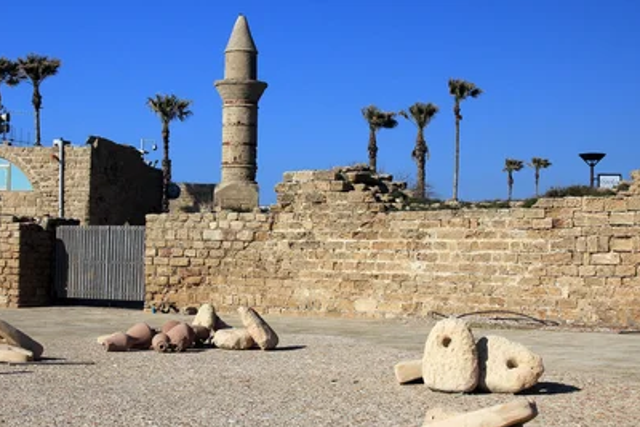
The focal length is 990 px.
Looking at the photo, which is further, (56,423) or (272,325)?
(272,325)

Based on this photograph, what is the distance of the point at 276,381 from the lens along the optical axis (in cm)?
878

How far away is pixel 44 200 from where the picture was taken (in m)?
29.9

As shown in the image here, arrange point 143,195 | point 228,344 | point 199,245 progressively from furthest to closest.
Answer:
point 143,195 > point 199,245 > point 228,344

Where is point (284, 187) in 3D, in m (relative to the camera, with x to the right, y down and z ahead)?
(-0.62, -0.44, 17.01)

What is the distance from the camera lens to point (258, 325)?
11.2 meters

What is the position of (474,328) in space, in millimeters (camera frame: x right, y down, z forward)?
(2144, 1604, 13951)

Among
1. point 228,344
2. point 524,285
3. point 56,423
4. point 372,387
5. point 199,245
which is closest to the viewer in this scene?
point 56,423

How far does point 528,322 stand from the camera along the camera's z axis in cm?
1437

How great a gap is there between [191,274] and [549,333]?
6.95 metres

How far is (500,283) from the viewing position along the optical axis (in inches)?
584

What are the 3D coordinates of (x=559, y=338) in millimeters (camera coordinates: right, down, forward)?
(2987, 1562, 12611)

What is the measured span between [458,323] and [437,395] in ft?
2.04

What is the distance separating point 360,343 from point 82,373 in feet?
13.0

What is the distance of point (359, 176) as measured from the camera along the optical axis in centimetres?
1671

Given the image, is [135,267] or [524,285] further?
[135,267]

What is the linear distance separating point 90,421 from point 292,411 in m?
1.47

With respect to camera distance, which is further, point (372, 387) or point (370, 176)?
point (370, 176)

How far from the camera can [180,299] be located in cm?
1780

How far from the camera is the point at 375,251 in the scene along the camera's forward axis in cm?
1604

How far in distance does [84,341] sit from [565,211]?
6995mm

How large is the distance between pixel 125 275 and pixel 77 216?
1066 centimetres

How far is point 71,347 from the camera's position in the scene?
11655 mm
